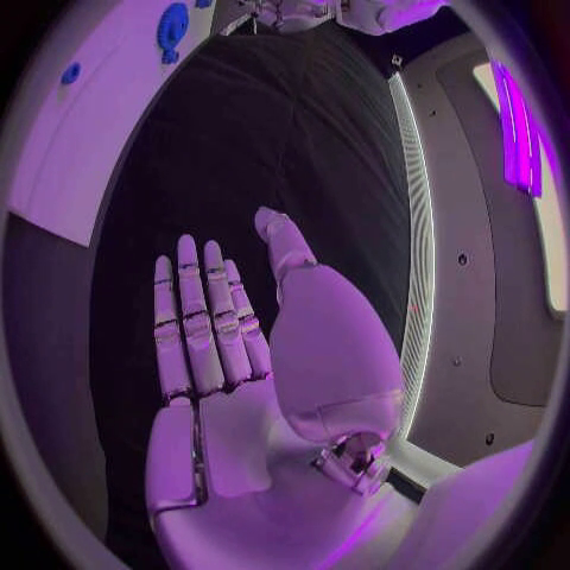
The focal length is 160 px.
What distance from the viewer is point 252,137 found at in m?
0.534

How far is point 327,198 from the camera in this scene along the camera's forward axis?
2.270 ft

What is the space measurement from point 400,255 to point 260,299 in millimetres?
1118

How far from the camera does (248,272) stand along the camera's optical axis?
0.552 m

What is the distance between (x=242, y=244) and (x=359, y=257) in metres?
0.612

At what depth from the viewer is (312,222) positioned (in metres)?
0.662

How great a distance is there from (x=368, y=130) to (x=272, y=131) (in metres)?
0.818

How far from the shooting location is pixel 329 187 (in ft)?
2.284

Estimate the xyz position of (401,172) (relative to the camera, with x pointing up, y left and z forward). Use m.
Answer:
(0.812, -1.093, 1.058)

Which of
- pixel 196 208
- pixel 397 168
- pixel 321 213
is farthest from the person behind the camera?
pixel 397 168

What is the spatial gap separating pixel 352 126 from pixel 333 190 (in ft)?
1.599

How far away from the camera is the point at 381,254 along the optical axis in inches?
35.33

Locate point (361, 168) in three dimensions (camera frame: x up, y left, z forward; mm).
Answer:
(569, -489, 798)

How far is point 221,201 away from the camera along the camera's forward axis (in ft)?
1.656

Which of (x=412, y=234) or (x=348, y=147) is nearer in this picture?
(x=348, y=147)

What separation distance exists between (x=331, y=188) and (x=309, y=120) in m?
0.315

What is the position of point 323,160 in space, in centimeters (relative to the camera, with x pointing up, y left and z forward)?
(48.8, -20.9, 67.9)

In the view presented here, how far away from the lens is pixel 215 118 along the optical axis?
46.7 centimetres

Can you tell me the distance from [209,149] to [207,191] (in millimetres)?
143

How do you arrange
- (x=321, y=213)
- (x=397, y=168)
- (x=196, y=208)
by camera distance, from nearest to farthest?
(x=196, y=208) < (x=321, y=213) < (x=397, y=168)

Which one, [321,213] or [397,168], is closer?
[321,213]

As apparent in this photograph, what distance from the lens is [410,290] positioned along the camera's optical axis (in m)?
1.089

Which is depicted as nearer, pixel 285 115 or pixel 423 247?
pixel 285 115
